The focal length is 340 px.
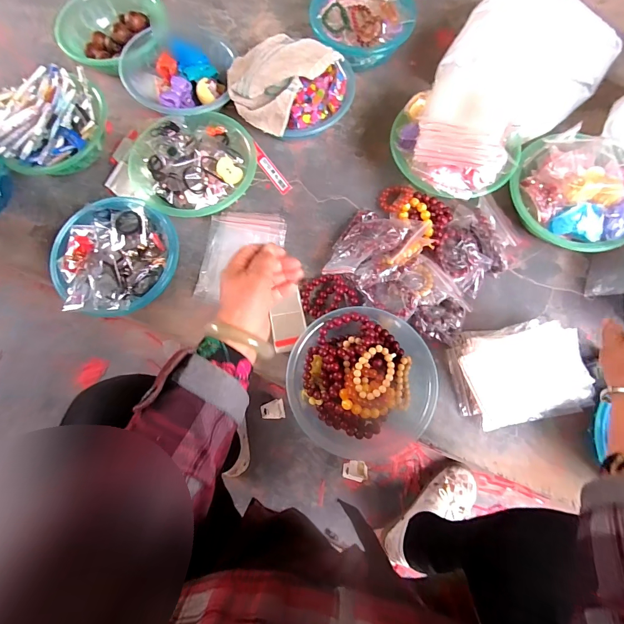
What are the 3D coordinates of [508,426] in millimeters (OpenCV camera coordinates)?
(340, 199, 585)

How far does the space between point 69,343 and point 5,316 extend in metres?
0.201

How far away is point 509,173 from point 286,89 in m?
0.439

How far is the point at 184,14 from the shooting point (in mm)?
833

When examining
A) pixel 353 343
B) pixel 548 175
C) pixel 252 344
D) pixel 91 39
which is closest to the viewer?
pixel 252 344

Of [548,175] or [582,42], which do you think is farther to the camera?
[582,42]

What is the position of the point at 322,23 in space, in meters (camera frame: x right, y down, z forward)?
(0.022, -0.620, 0.724)

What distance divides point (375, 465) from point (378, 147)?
68.7 cm

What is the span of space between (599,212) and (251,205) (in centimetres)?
63.0

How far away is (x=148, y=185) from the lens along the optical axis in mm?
645

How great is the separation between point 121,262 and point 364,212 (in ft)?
1.498

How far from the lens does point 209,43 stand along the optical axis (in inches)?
29.81

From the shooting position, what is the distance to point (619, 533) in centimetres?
29.1

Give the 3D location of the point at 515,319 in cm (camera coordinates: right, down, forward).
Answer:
(38.4, 1.4, 63.6)

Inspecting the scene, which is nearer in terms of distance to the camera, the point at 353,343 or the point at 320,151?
the point at 353,343

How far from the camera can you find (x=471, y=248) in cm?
61.9

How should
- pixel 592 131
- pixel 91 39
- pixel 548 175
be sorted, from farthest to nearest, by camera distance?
pixel 91 39 → pixel 592 131 → pixel 548 175

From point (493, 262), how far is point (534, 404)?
258 millimetres

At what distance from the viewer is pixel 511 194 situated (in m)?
0.624

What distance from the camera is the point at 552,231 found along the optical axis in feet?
1.983

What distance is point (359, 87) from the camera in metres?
0.766

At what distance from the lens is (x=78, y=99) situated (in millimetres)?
689
